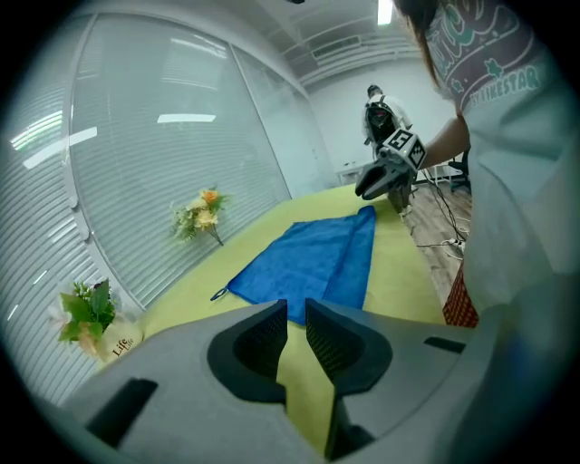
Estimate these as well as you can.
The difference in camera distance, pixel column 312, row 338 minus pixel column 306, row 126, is -1618 millimetres.
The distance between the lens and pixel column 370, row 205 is 346 millimetres.
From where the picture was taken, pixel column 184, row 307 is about 235 millimetres away.
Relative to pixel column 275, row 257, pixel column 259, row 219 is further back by 409 millimetres.
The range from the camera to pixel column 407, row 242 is 186 millimetres.
